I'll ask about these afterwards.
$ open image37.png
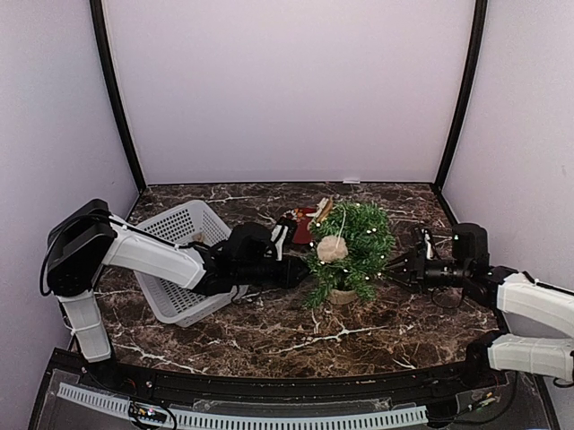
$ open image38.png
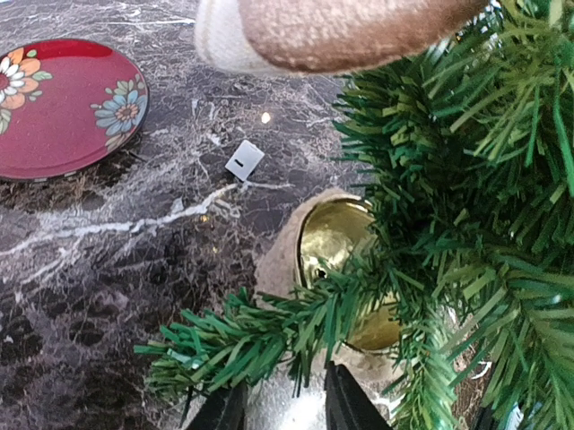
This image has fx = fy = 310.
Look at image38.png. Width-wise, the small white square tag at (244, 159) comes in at 2 cm.
